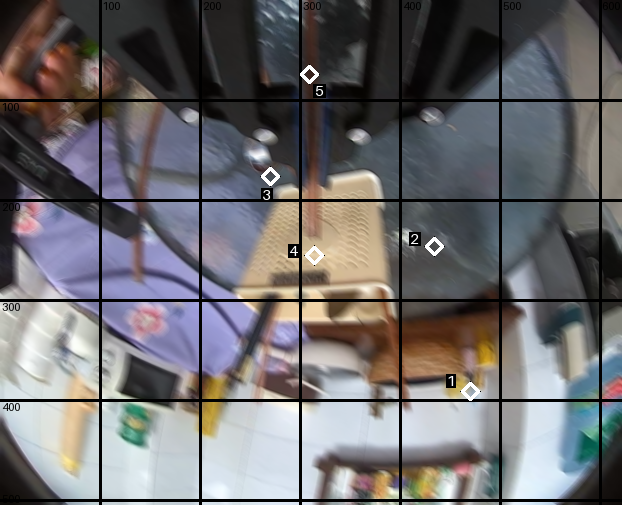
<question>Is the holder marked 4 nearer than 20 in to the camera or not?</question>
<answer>yes</answer>
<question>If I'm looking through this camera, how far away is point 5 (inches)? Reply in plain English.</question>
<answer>I'd say 4.3 in.</answer>
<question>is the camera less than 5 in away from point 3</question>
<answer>no</answer>
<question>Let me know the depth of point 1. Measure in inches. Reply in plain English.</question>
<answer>30.5 in or so.</answer>
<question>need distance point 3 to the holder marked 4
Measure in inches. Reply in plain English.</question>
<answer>approx 5.6 in</answer>
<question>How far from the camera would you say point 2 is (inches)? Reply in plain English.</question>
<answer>I'd estimate 14.2 in.</answer>
